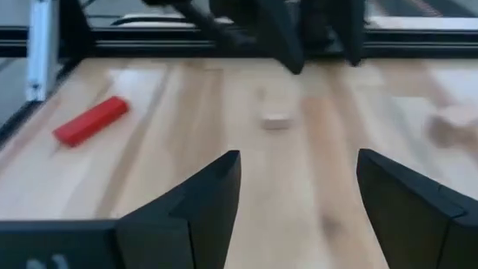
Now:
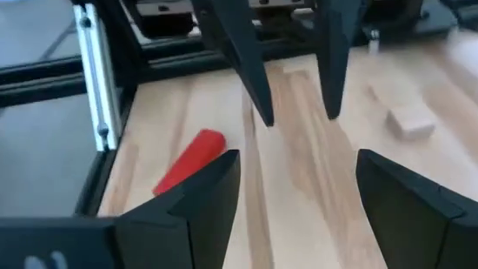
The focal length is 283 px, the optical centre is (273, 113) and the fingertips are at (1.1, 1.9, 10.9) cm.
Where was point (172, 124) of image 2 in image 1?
[97, 89]
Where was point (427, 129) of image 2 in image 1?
[285, 122]
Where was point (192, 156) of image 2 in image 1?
[95, 113]
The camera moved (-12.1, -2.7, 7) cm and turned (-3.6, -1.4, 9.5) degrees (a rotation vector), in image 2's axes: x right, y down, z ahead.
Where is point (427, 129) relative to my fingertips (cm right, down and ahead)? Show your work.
Match in image 1: (285, 122)
Lens distortion: small
Corrected for the turn = (285, 122) rotated by (3.6, 1.4, -9.5) degrees = (292, 102)
Parallax in x = 292 - 427 = -135 px
Pixels from centre = 292 - 273 = 19 px
Depth = (focal length * move right - pixels from centre * move ahead) / parallax = (283 * (-12.1) - 19 * 7) / (-135) = (-3424.3 - 133) / (-135) = -3557.3 / (-135) = 26.4 cm
Right of the camera = (x - centre x) * depth / focal length = (427 - 273) * 26.4 / 283 = 14.4 cm
Down from the camera = (y - centre y) * depth / focal length = (129 - 113) * 26.4 / 283 = 1.5 cm
From the fingertips = (right, down, depth) - fingertips = (14.4, 1.5, 26.4) - (1.1, 1.9, 10.9) = (13.3, -0.4, 15.5) cm
Between the fingers? no
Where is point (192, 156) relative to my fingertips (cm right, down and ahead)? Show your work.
Match in image 1: (95, 113)
Lens distortion: small
Corrected for the turn = (95, 113) rotated by (3.6, 1.4, -9.5) degrees = (106, 124)
Parallax in x = 106 - 192 = -86 px
Pixels from centre = 106 - 273 = -167 px
Depth = (focal length * move right - pixels from centre * move ahead) / parallax = (283 * (-12.1) - (-167) * 7) / (-86) = (-3424.3 - (-1169)) / (-86) = -2255.3 / (-86) = 26.2 cm
Right of the camera = (x - centre x) * depth / focal length = (192 - 273) * 26.2 / 283 = -7.5 cm
Down from the camera = (y - centre y) * depth / focal length = (156 - 113) * 26.2 / 283 = 4.0 cm
From the fingertips = (right, down, depth) - fingertips = (-7.5, 4.0, 26.2) - (1.1, 1.9, 10.9) = (-8.6, 2.1, 15.3) cm
Between the fingers? no
